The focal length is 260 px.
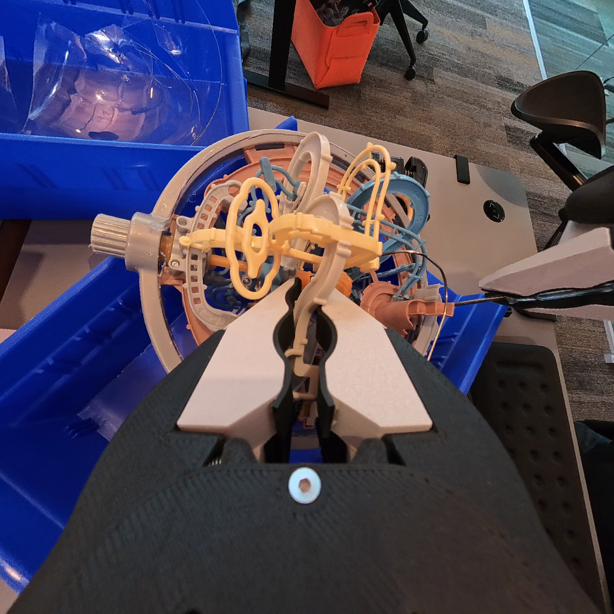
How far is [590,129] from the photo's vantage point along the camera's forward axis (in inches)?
10.72

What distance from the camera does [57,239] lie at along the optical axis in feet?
0.758

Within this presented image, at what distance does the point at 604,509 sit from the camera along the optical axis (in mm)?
295

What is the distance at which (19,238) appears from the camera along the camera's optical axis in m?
0.225

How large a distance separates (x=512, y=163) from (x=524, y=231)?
1.756 meters

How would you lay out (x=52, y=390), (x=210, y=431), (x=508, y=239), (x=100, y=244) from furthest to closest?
1. (x=508, y=239)
2. (x=52, y=390)
3. (x=100, y=244)
4. (x=210, y=431)

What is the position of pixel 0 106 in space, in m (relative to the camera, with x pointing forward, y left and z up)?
(0.229, 0.272, 0.178)

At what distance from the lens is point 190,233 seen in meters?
0.123

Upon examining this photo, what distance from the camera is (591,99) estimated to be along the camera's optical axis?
30.4cm

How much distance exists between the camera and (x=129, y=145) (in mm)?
159

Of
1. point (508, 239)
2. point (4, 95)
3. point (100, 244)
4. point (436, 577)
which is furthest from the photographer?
point (508, 239)

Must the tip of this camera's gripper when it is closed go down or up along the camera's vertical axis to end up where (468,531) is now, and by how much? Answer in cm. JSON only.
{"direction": "down", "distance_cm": 5.3}

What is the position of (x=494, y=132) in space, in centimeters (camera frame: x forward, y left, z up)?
(164.0, -119.4, 111.2)

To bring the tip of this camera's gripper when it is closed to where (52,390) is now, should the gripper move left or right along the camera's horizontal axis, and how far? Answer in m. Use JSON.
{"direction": "left", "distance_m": 0.161}

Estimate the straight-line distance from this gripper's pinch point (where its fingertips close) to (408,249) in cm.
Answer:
7.8

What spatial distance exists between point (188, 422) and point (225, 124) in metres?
0.314

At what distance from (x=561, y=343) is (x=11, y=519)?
6.136ft

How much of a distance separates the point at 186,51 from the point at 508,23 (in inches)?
122.94

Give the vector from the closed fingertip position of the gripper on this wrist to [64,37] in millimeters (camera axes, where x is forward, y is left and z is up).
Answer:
(61, 201, 207)

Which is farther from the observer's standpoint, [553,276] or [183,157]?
[183,157]

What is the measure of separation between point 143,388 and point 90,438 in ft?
0.145

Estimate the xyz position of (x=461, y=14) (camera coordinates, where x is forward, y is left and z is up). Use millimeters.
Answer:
(1895, -1140, 2151)

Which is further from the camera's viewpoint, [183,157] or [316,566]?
[183,157]

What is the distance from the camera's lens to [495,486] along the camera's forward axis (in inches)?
2.07

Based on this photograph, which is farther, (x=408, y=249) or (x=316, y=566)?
(x=408, y=249)

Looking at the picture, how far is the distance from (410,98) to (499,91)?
758 mm

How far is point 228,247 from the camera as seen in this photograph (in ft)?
0.354
